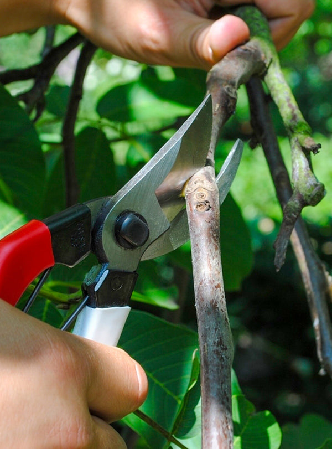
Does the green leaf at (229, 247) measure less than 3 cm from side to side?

No

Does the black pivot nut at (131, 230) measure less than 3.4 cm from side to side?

Yes

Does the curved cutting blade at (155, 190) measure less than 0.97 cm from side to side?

No

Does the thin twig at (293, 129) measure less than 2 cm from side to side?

Yes

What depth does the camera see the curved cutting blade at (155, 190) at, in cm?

31.5 cm

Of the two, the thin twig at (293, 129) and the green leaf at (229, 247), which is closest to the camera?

The thin twig

